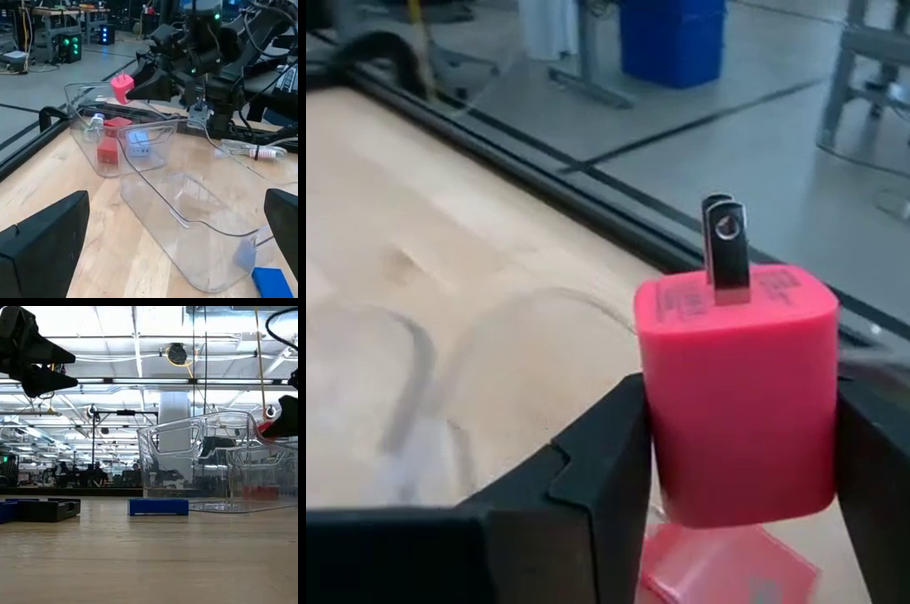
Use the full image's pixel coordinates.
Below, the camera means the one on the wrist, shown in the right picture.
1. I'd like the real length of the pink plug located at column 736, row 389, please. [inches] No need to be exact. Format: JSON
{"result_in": 2}
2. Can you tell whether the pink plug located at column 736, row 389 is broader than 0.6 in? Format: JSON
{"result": true}
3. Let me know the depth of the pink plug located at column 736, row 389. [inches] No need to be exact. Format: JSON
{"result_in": 3}
